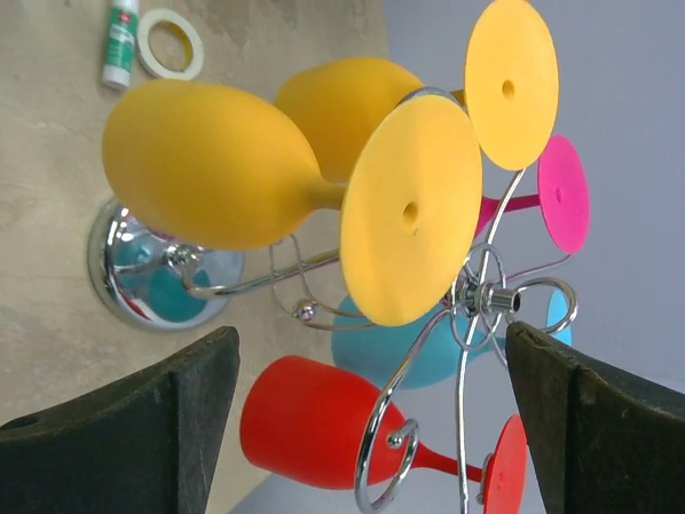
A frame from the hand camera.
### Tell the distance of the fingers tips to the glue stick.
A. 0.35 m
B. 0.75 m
A

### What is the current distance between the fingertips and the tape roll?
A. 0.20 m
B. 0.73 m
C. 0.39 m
C

